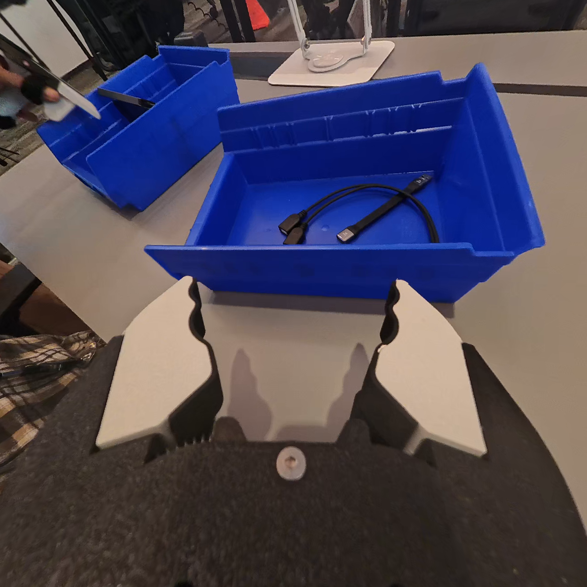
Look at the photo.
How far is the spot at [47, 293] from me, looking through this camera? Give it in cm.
63.2 centimeters.
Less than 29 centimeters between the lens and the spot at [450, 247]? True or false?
True.
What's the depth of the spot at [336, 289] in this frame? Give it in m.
0.238 meters.
